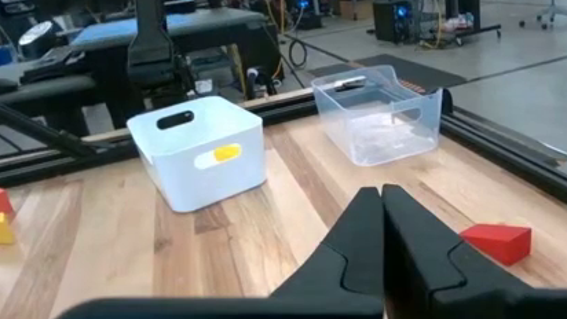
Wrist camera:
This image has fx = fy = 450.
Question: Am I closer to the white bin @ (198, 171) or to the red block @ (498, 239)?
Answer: The red block

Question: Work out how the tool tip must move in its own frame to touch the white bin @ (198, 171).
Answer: 0.166 m to the left; 0.168 m down; 0.370 m forward

